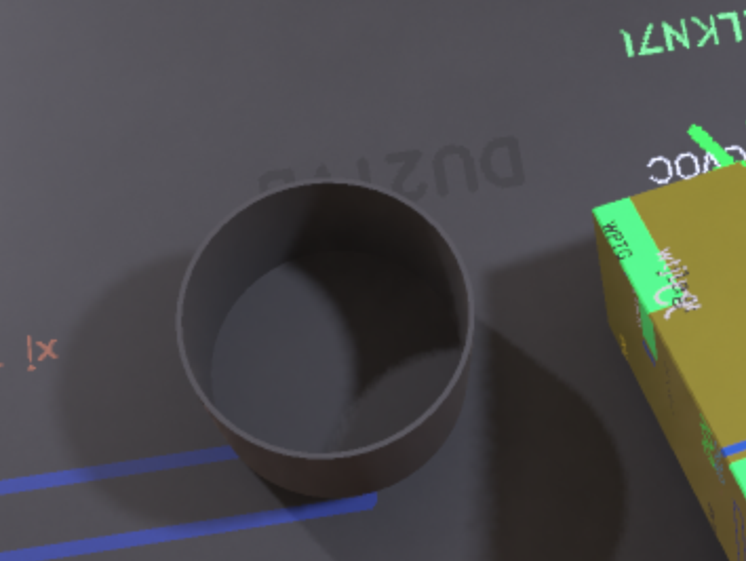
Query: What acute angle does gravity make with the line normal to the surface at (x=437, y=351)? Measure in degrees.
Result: 0 degrees
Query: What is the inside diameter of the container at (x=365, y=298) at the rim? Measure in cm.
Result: 6.3 cm
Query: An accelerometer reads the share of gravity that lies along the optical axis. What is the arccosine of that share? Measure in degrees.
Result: 21 degrees
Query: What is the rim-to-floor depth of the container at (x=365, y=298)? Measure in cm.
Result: 3.7 cm
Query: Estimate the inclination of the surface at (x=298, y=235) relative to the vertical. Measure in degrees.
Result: 3 degrees
